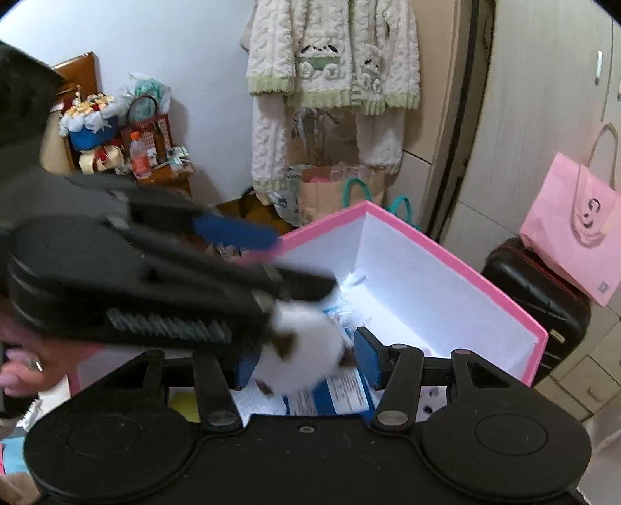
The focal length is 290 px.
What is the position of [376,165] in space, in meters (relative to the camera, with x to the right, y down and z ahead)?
(0.274, -0.405, 1.059)

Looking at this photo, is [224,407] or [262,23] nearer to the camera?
[224,407]

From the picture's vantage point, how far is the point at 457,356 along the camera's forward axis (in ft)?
0.277

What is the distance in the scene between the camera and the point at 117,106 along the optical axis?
2.580 ft

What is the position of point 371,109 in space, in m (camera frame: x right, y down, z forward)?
(0.211, -0.514, 0.816)

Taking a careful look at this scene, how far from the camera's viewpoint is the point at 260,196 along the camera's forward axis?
147.2 cm

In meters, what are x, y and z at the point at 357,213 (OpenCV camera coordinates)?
(0.048, -0.052, 0.266)

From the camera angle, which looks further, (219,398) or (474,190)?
(474,190)

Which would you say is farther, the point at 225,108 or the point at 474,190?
the point at 225,108

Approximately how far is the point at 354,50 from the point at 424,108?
363 millimetres

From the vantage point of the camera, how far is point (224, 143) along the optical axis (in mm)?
1316

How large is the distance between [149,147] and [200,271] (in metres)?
1.079

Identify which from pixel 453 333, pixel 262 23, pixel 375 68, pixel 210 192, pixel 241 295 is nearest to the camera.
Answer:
pixel 241 295

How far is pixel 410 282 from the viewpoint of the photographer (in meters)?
0.267

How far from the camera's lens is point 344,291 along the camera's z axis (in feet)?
1.069

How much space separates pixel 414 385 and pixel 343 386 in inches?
6.94

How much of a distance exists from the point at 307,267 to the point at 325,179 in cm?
88.0

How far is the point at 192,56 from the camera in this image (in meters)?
0.941

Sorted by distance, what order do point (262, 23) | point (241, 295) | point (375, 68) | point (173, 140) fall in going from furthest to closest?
1. point (173, 140)
2. point (375, 68)
3. point (262, 23)
4. point (241, 295)

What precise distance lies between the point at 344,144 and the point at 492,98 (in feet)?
2.330

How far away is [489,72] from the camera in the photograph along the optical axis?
548 millimetres

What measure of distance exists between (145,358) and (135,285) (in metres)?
0.031

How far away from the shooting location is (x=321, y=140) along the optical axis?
1.299 metres
